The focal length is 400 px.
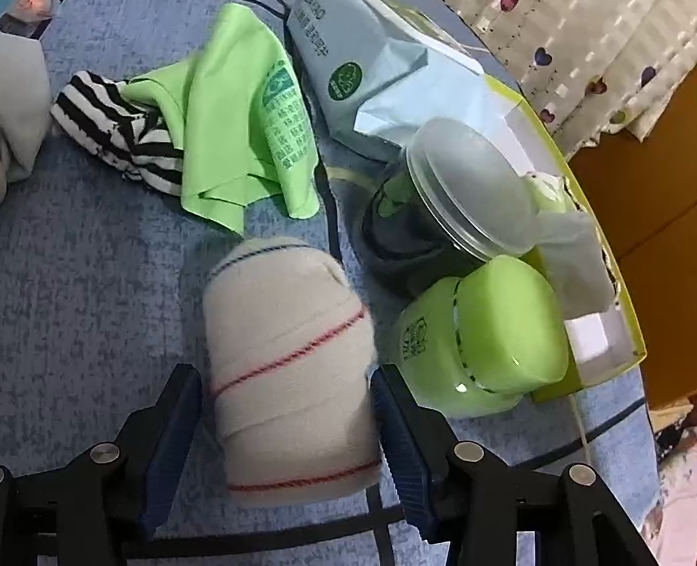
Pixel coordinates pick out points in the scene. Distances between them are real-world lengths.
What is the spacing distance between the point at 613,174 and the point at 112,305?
116.3cm

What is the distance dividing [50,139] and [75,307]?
77mm

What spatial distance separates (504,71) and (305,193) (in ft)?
1.475

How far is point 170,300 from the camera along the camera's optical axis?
0.422 feet

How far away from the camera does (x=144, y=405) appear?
4.30 inches

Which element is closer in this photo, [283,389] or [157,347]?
[283,389]

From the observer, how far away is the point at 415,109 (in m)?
0.185

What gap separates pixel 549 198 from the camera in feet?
0.878

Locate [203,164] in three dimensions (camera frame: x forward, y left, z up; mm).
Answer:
(126, 48, 41)

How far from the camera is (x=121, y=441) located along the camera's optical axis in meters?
0.073

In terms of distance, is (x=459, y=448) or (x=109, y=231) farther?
(x=109, y=231)

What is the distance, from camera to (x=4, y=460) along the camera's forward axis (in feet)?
0.252

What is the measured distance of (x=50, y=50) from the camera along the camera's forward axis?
141 millimetres

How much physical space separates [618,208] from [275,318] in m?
1.112

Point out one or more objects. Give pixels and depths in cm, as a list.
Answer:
- blue checked tabletop cloth (56,291): 10.7 cm

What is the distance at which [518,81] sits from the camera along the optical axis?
34.27 inches

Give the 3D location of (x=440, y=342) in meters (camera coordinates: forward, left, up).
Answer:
(0.140, -0.033, -0.021)
